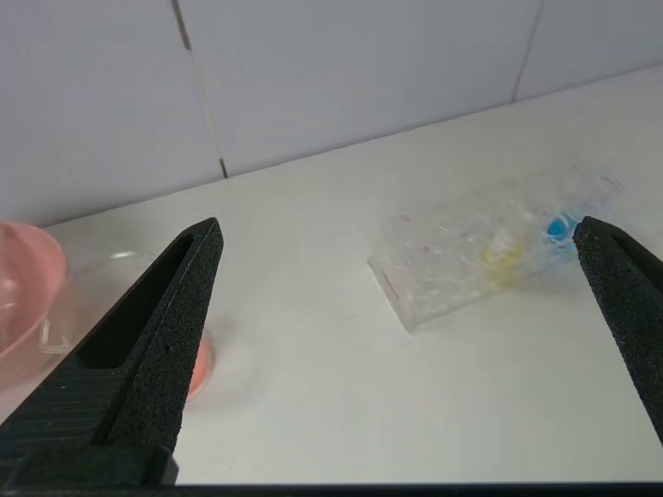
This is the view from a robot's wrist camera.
Query: What's the range from the camera to the spot at (639, 42) (millimetres)?
Result: 606 mm.
Query: Report the depth value at the spot at (255, 449). (Unit: millimetres)
Result: 342 mm.
Query: depth from camera for the spot at (396, 442)
(Unit: millimetres)
Result: 338 mm.
Query: Determine the distance from the spot at (605, 339) to the spot at (20, 171). (Unit: millimetres)
Result: 558 mm.
Query: What's the camera's distance to the spot at (605, 339) (millimetres)?
Result: 379 mm.
Query: How far is the spot at (365, 355) from me, looking through this camera (millimetres)?
Result: 385 mm.
